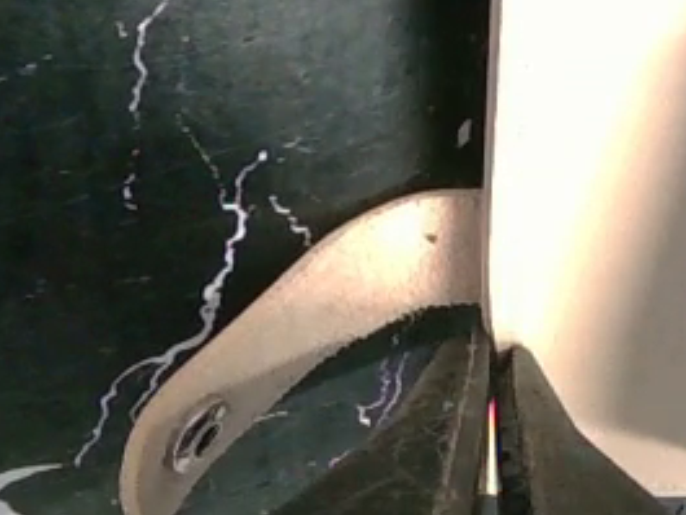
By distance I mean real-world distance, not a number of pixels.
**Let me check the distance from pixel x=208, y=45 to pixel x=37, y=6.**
17 mm

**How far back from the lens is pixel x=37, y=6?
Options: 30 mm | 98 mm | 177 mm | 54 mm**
98 mm

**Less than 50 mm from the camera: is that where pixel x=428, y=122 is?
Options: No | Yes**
No

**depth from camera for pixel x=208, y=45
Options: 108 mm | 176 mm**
108 mm

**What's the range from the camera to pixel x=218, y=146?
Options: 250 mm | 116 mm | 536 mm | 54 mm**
116 mm

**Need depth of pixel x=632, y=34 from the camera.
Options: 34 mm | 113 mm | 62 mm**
113 mm

